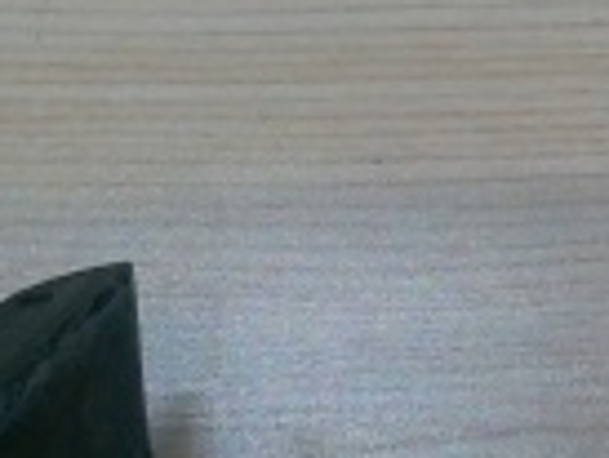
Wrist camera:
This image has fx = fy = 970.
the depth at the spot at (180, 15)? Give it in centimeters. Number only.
14
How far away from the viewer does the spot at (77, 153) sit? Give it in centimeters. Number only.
13
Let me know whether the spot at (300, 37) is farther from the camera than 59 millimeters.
Yes
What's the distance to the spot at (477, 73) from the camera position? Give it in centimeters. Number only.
13
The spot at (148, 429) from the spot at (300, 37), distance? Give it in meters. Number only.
0.06
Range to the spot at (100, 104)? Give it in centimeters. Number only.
14
